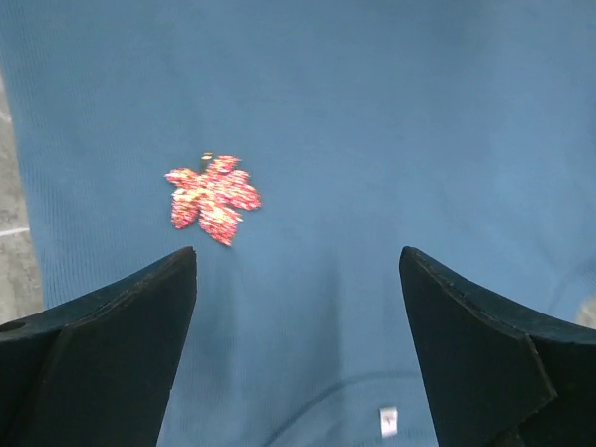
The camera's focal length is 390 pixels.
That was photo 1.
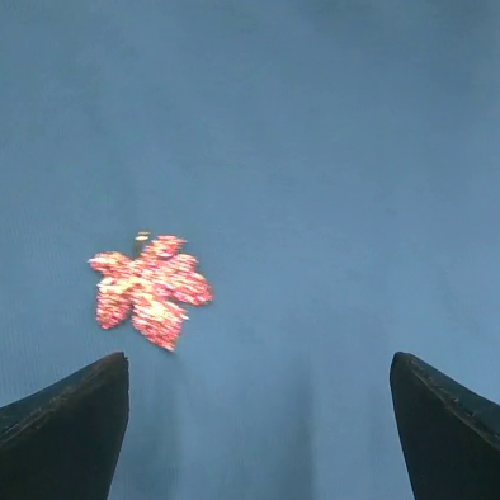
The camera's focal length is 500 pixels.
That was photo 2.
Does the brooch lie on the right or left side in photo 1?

left

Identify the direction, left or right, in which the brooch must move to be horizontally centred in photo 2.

right

